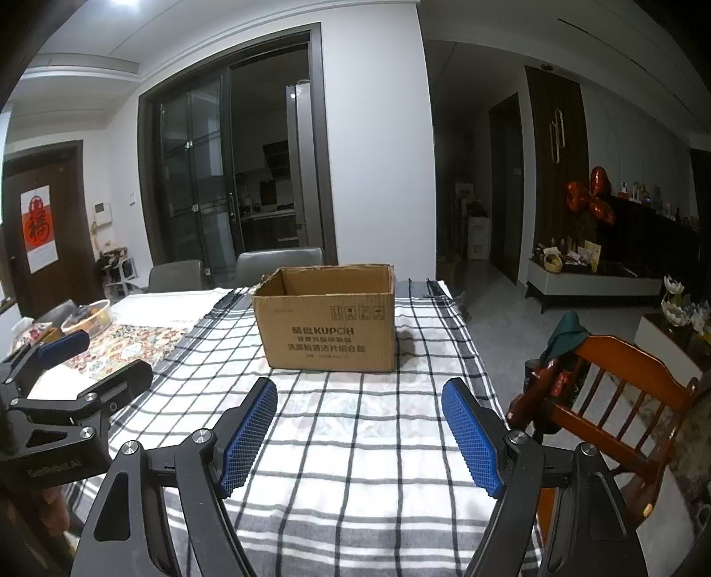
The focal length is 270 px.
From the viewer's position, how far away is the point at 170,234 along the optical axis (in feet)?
5.880

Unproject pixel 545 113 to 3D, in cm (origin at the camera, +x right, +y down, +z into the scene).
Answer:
(167.3, -173.5, 156.9)

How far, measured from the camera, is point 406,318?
646 millimetres

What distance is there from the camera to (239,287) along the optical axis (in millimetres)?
965

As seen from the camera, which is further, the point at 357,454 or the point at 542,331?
the point at 542,331

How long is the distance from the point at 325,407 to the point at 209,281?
191.3 cm

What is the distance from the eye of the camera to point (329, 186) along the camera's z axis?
147.1 centimetres

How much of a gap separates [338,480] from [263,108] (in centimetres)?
416.6

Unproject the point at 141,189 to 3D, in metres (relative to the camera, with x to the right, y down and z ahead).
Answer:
(-1.731, -0.922, 1.511)

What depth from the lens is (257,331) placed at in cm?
63.2

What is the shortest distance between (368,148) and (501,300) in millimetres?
1796

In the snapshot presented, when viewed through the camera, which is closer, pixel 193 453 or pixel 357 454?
pixel 193 453

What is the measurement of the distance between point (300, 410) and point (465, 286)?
8.434ft

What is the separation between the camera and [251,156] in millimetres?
3315

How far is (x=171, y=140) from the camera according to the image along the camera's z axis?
4.759 ft

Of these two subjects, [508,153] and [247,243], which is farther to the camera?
[247,243]

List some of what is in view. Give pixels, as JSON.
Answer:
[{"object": "wooden chair", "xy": [622, 400]}]

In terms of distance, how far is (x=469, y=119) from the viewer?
2892mm
